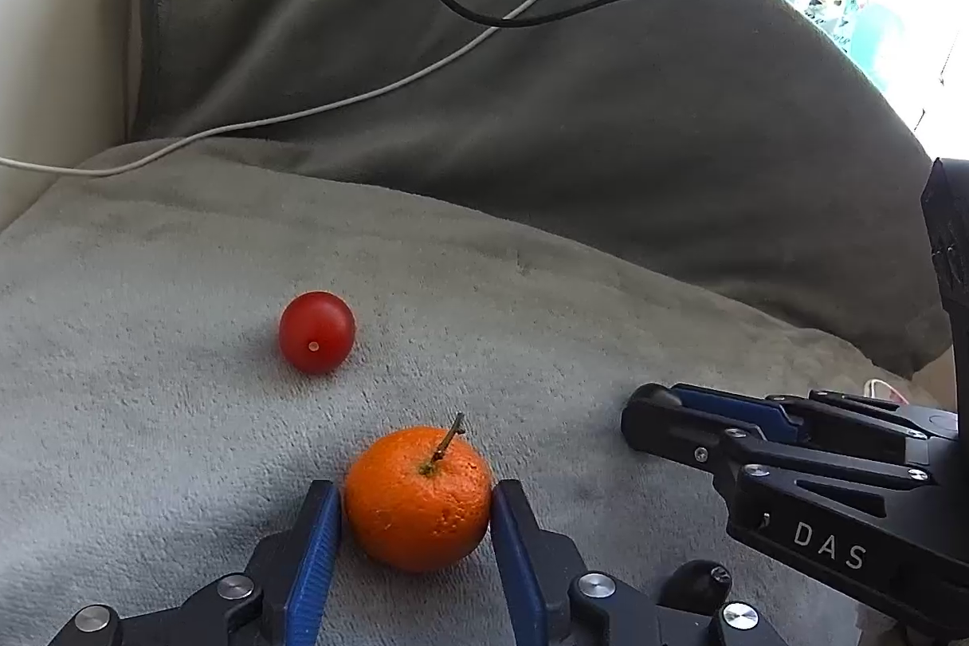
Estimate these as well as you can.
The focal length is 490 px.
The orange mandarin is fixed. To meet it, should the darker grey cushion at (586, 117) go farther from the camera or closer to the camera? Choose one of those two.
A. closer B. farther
A. closer
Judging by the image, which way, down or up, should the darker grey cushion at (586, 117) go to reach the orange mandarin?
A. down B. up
A. down
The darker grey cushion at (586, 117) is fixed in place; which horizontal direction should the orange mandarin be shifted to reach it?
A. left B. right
B. right
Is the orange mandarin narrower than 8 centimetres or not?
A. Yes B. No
A. Yes
